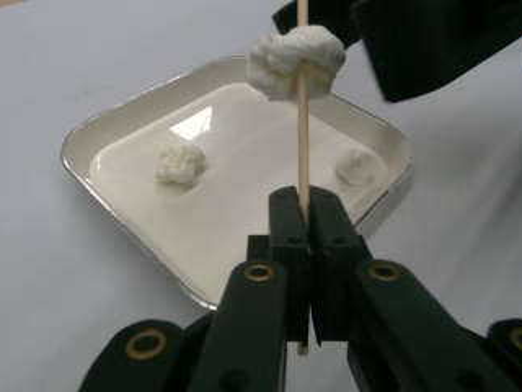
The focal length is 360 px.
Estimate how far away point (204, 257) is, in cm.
16.5
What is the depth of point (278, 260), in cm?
7.9
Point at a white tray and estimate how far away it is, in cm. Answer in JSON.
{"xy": [191, 222], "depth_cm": 17.7}
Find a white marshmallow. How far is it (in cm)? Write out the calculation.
Pixel: (181, 159)
Edge pixels: (159, 164), (201, 164)
Size in the image = 201 - 159 = 42 px
Real size: about 2.2 cm
Depth = focal length * real size / size in the image = 360 * 2.2 / 42 = 18.9 cm
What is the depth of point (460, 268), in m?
0.170
